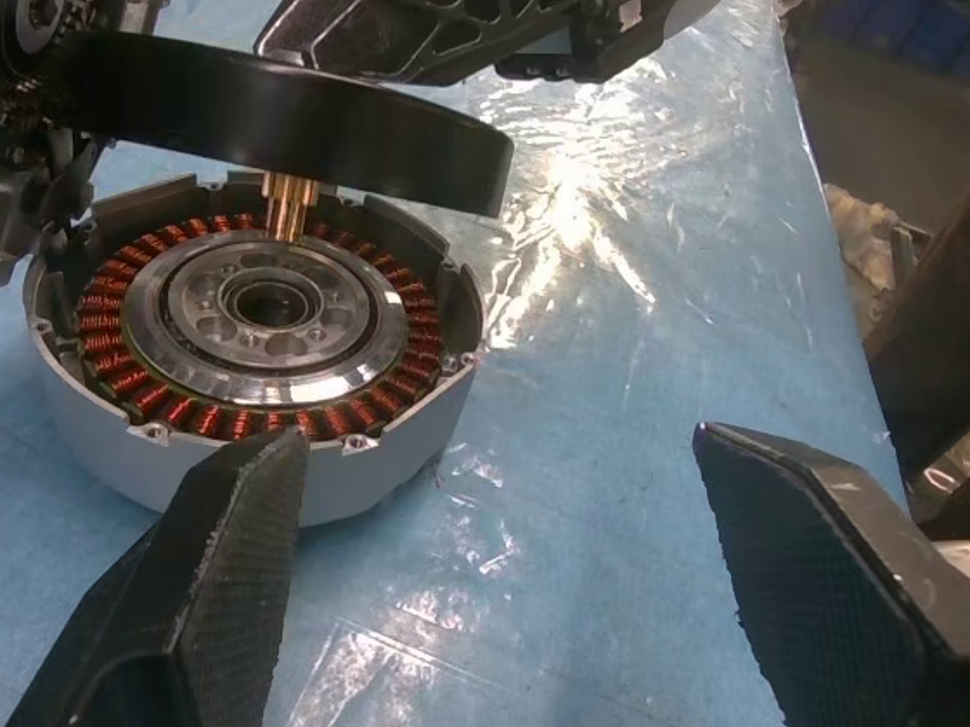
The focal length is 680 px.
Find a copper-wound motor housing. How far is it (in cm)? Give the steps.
Position in the image: (191, 331)
Edges: (30, 326), (475, 368)
Size in the image = √((475 - 30)² + (368 - 326)²) = 447 px
Real size ≈ 8.0 cm
Distance = focal length × real size / size in the image = 680 × 8.0 / 447 = 12.2 cm
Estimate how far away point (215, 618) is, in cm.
6.7
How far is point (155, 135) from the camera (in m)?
0.102
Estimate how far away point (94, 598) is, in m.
0.067
